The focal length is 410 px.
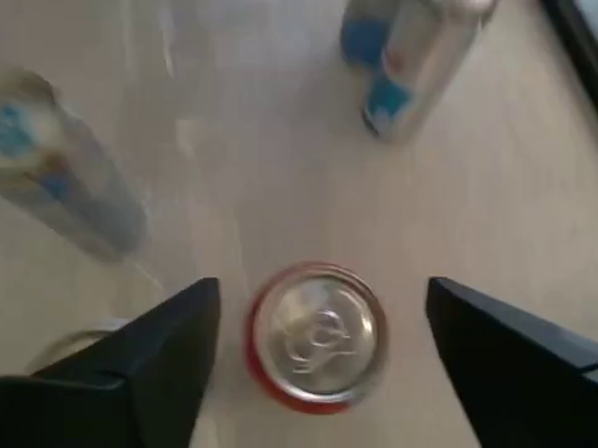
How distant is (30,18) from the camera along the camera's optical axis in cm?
34.8

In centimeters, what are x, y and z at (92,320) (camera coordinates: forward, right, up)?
(26.9, -13.9, -6.5)

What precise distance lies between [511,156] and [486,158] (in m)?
0.023

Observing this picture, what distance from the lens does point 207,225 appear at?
0.299 metres

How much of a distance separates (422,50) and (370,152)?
99 mm

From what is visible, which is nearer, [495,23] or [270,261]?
[270,261]

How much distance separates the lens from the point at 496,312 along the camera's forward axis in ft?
0.267

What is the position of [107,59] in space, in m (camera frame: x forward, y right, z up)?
(0.341, -0.164, 0.141)

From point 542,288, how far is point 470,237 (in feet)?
0.212

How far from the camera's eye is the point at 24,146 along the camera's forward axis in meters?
0.166

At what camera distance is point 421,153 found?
0.338 m

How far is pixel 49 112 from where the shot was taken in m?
0.172

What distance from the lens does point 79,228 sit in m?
0.229

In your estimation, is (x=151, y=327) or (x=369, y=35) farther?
(x=369, y=35)

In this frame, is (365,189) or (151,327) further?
(365,189)

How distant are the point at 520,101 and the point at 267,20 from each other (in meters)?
0.241

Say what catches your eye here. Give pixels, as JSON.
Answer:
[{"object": "red can", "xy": [317, 335]}]

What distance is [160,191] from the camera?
305mm
